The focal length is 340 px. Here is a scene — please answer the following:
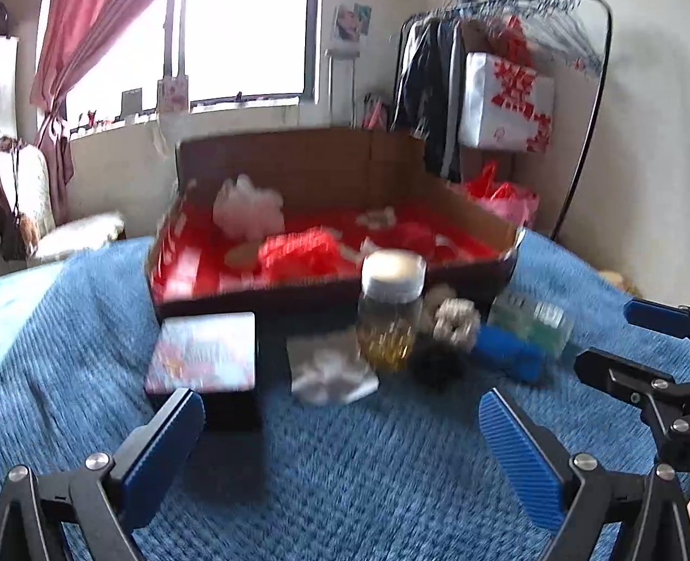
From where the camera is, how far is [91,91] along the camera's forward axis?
130.4 cm

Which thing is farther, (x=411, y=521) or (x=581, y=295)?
(x=581, y=295)

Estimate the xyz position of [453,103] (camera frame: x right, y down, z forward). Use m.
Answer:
(0.368, -0.604, 0.988)

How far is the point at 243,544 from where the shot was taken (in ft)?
0.40

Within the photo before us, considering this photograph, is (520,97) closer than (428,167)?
Yes

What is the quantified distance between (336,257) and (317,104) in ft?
5.61

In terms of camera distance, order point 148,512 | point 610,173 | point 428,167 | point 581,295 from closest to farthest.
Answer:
point 148,512
point 581,295
point 610,173
point 428,167

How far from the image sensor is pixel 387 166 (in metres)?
0.51

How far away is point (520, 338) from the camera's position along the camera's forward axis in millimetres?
272

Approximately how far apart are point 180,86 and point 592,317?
6.591 ft

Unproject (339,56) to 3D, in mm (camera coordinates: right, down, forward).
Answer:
(-27, -1237, 1550)

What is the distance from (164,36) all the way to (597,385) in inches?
86.62

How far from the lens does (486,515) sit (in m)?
0.14

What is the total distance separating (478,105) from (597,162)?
0.44m

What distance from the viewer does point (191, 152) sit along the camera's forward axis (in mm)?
411

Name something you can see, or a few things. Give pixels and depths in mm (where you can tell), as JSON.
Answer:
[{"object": "clear jar", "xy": [392, 315]}, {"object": "white puff", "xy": [247, 205], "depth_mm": 379}, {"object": "white crumpled cloth", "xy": [332, 375], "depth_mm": 223}, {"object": "small dark box", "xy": [206, 358], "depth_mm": 187}]

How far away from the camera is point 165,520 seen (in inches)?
4.84

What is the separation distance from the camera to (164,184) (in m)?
1.63
